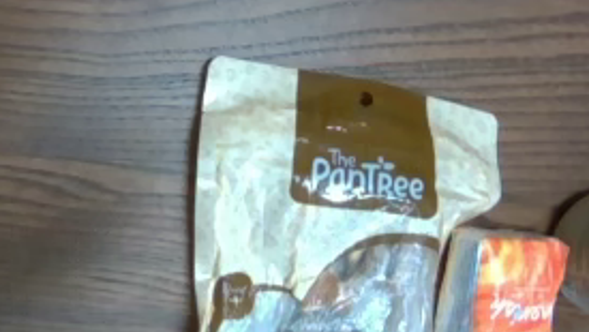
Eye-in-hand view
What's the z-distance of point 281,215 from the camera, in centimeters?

approximately 32.8 centimeters

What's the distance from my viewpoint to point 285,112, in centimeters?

approximately 33.4 centimeters

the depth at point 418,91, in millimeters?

approximately 370 millimeters

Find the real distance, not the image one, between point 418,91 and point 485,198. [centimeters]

approximately 6.2 centimeters

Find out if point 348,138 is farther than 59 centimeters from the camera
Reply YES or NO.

NO

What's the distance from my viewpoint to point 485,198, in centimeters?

approximately 36.7 centimeters

